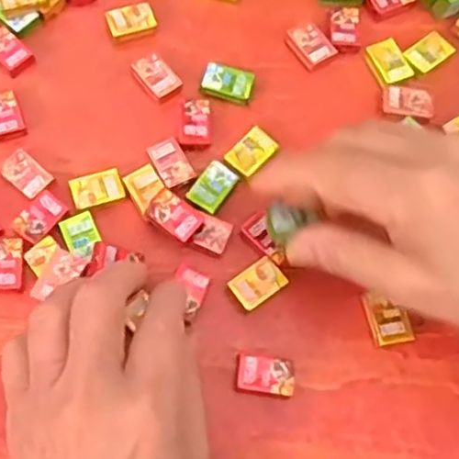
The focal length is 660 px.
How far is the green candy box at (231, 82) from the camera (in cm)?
35.2
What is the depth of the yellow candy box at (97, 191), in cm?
32.9
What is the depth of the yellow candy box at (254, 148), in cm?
33.8
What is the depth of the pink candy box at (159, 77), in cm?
35.2
